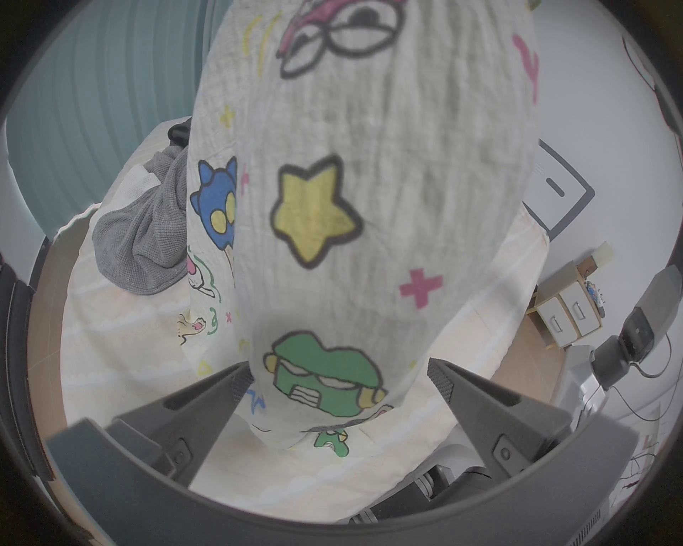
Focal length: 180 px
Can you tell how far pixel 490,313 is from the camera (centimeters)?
About 27.8 cm.

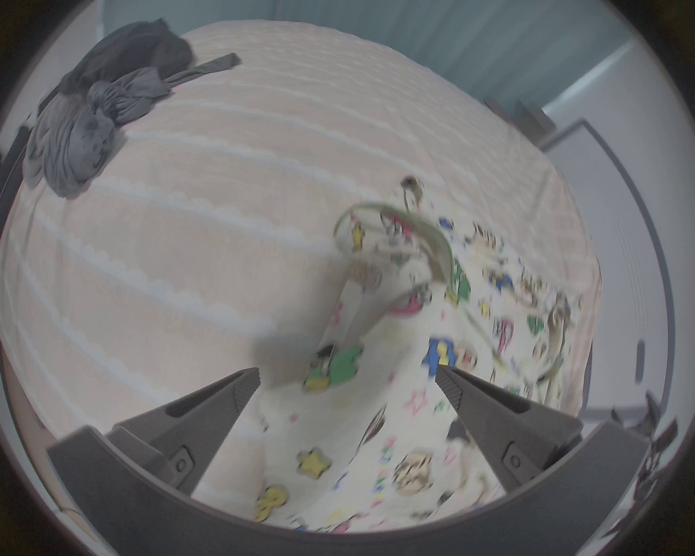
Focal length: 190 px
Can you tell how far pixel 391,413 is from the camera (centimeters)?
About 13.1 cm.

